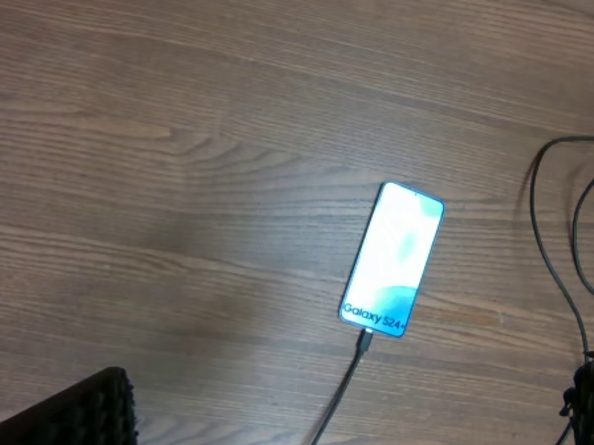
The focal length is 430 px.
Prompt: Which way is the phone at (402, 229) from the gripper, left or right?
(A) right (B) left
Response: A

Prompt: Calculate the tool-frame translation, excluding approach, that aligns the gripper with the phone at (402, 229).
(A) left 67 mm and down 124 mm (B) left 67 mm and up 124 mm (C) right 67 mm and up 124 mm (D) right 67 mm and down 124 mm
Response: D

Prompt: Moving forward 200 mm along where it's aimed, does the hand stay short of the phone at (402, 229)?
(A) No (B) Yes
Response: B

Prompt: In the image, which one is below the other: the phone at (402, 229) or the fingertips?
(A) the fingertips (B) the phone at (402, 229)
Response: A

